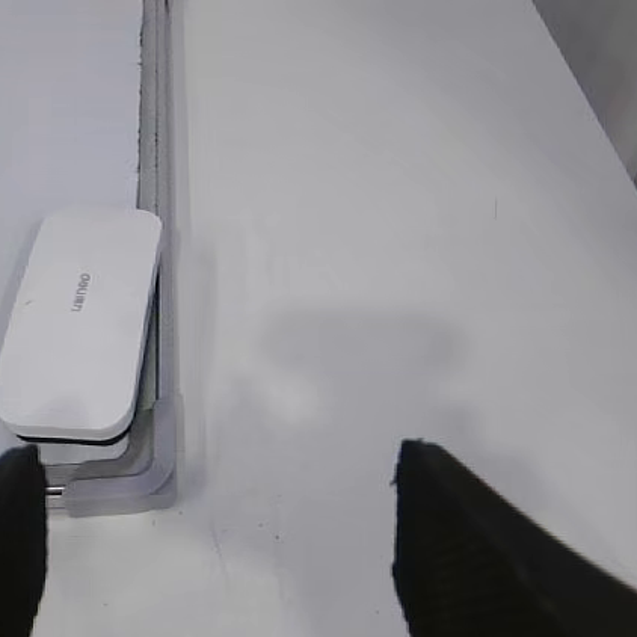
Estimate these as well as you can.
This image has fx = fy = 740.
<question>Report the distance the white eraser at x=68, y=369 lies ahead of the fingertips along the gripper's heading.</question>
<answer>The white eraser at x=68, y=369 is 7.5 inches ahead.</answer>
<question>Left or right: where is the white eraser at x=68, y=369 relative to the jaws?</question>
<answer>I'd say left.</answer>
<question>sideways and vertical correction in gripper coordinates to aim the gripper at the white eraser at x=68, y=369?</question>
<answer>You'd move 2.4 inches left and 2.9 inches down.</answer>
